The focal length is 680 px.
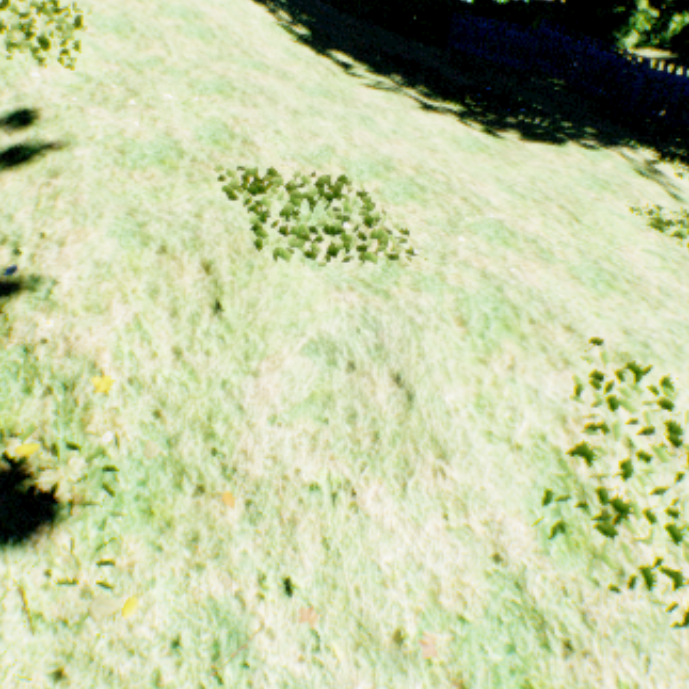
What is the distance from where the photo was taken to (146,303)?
4.09 meters

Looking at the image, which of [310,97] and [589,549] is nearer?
[589,549]

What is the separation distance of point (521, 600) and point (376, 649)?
0.80 m

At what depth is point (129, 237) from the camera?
4.29 metres

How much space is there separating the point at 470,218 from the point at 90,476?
3.74m

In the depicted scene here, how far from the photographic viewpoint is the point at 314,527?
11.9 ft

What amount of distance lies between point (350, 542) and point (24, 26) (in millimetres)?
5852

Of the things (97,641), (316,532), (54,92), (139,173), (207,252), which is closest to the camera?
(97,641)

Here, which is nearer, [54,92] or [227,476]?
[227,476]

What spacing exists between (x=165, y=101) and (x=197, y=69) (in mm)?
1241

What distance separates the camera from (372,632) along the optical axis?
3476mm

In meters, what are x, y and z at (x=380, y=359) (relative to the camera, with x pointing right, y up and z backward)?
(0.21, -0.05, -4.21)

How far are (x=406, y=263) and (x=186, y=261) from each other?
5.11ft

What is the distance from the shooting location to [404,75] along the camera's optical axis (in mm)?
9882

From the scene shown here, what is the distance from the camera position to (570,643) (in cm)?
366

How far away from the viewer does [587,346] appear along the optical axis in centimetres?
484

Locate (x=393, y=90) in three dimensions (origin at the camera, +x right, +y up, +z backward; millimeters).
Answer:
(652, 3438, -8738)

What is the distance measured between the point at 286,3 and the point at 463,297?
910 cm

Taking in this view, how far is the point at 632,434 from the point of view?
4.43 m

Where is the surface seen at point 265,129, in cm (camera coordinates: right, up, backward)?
(-77, 210, -631)

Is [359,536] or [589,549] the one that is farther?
[589,549]

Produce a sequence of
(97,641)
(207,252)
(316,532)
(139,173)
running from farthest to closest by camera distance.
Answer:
(139,173)
(207,252)
(316,532)
(97,641)

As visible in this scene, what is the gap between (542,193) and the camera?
275 inches
